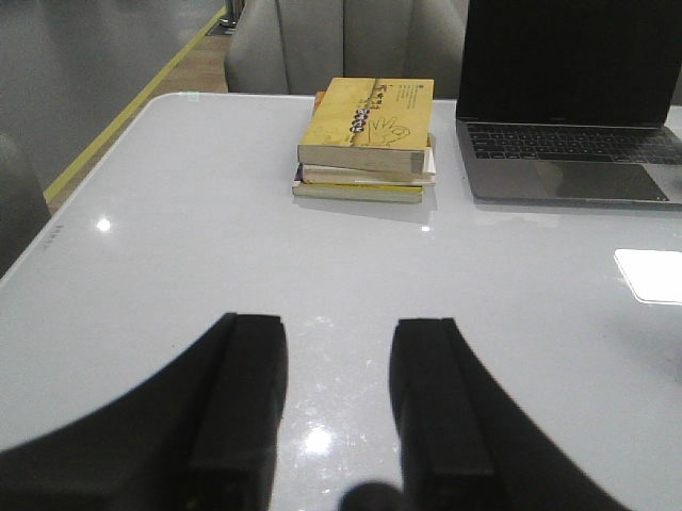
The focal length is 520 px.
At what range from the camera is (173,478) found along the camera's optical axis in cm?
7.0

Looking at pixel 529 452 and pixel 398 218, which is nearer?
pixel 529 452

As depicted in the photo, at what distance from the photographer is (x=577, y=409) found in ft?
1.297

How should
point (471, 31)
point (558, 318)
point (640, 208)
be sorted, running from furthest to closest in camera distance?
point (471, 31) > point (640, 208) > point (558, 318)

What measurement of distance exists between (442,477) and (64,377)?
423 mm

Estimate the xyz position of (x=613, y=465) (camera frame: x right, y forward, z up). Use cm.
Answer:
(18.5, 36.0, -16.0)

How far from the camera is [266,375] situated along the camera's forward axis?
9.3 centimetres

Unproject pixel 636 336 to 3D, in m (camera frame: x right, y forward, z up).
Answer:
(0.253, 0.452, -0.090)

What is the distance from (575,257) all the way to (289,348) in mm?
308

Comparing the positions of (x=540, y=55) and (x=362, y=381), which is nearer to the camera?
(x=362, y=381)

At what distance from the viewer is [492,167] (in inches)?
26.08

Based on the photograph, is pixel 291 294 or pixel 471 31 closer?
pixel 291 294

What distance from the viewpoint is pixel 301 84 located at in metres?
1.103

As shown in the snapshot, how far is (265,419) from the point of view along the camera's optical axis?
82 mm

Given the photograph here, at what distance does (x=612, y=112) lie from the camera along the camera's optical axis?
2.493 feet

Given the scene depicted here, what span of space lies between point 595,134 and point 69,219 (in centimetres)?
68.2

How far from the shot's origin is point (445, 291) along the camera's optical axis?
0.495m

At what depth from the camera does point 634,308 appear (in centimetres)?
48.0

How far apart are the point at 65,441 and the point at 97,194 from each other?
614mm

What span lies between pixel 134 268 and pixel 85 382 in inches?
5.27

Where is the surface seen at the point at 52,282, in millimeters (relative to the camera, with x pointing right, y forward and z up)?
(-274, 500, -48)

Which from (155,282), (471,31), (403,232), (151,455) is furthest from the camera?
(471,31)

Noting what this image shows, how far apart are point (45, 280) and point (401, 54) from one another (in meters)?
0.822
